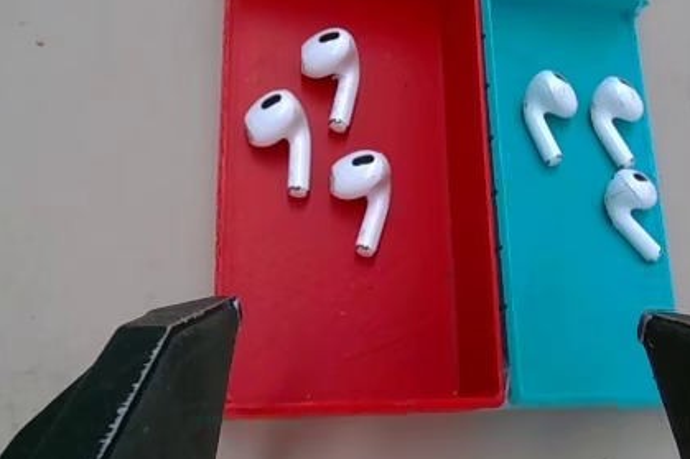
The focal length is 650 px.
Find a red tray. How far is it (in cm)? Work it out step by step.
Position in the image: (346, 333)
Opposite edges: (220, 155), (487, 144)
Apparent span = √((487 − 220)² + (155 − 144)²) = 267 px
True span ≈ 7.9 cm
Depth = focal length × true span ÷ apparent span = 650 × 7.9 ÷ 267 = 19.2 cm
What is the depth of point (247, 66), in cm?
20.3
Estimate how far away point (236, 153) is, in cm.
19.5
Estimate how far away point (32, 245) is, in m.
0.179
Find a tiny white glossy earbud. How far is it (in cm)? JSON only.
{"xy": [277, 119], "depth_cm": 18.8}
